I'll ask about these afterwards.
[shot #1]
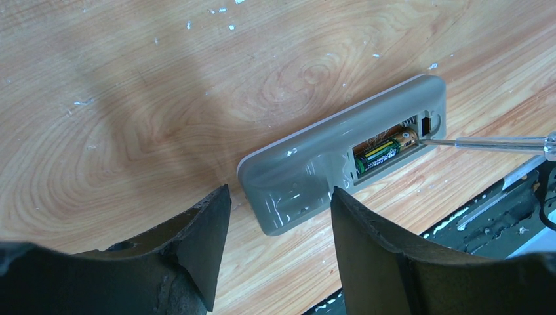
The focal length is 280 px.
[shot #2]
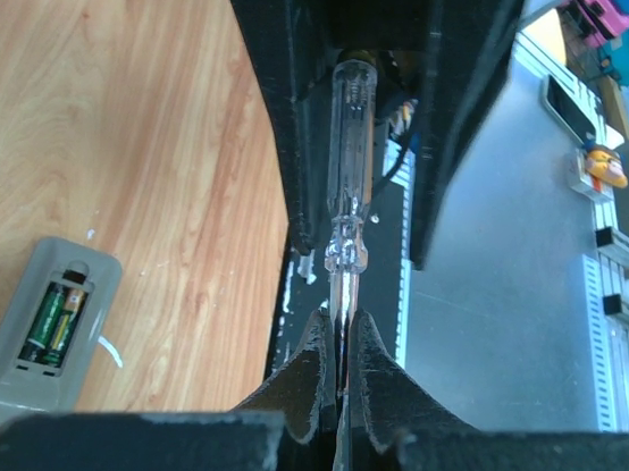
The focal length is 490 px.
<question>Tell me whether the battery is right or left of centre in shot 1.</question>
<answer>Right</answer>
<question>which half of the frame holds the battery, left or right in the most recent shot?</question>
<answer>Left</answer>
